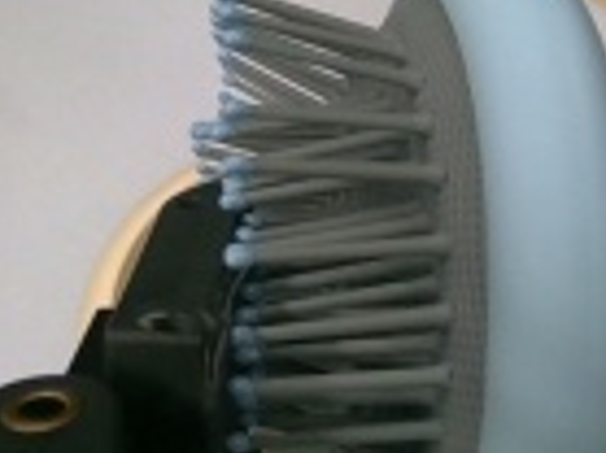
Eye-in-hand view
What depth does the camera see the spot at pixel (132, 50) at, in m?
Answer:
0.401
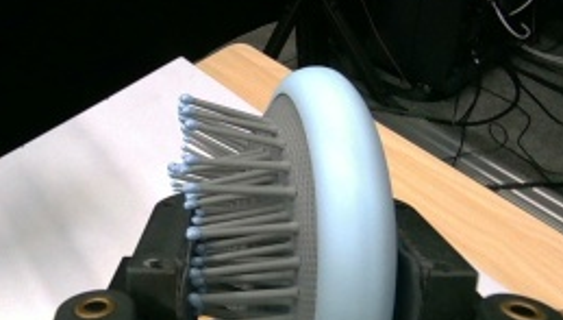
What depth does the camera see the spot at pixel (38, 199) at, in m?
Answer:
0.505
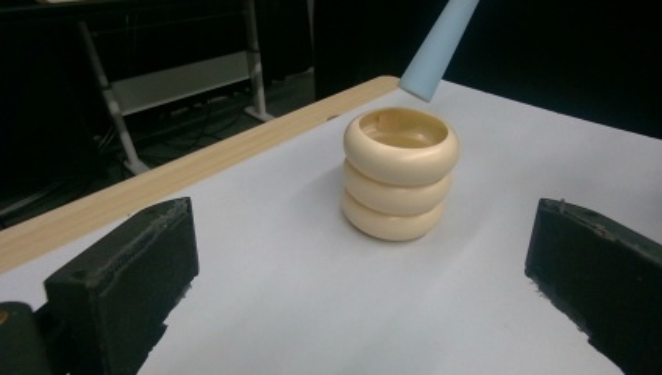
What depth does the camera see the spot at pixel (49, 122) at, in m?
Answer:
1.145
